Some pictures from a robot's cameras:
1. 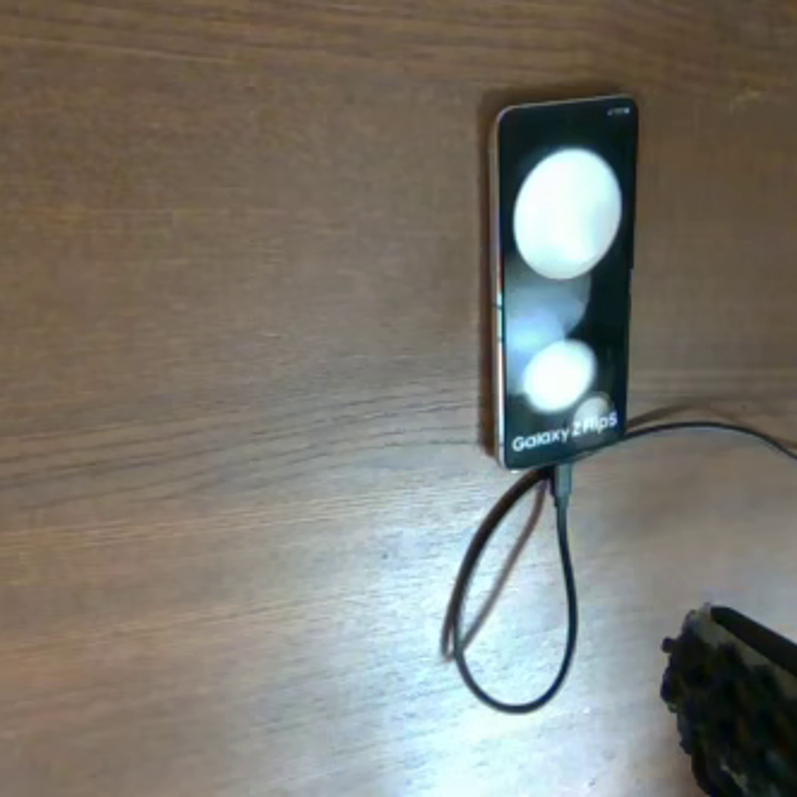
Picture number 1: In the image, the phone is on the right.
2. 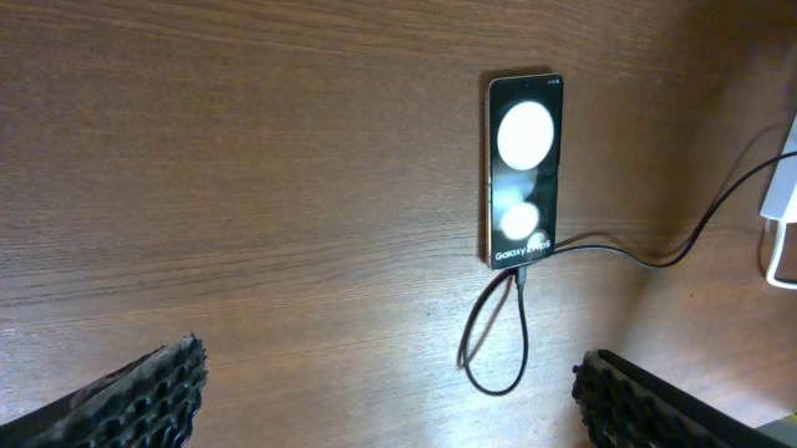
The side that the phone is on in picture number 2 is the right.
